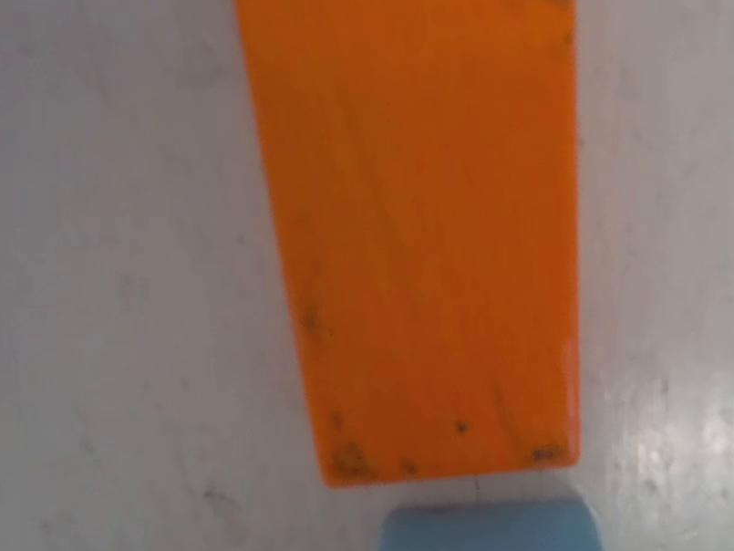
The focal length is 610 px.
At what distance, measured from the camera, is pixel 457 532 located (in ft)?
0.237

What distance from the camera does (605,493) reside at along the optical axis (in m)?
0.076

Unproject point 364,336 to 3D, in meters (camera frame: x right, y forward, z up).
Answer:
(0.000, 0.061, -0.006)

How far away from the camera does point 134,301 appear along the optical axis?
7.6 centimetres

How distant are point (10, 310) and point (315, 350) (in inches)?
1.58

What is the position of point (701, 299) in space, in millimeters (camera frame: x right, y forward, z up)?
(40, 68, -3)

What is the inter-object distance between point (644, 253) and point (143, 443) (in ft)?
0.216

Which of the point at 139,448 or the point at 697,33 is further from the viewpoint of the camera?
the point at 139,448

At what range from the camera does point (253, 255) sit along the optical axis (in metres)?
0.073

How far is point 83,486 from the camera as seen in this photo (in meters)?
0.084

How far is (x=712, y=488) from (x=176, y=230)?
7.4 centimetres

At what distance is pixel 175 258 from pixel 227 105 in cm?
1.8

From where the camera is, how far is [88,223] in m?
0.075

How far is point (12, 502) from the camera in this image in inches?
3.37

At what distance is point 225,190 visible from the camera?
7.2cm

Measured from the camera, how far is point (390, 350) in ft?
0.198

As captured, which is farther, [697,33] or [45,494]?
[45,494]

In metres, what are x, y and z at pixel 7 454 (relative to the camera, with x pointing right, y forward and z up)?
(-0.045, 0.084, -0.022)

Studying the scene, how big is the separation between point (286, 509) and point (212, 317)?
1.04 inches

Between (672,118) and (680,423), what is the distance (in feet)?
0.116

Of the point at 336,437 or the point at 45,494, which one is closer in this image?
the point at 336,437
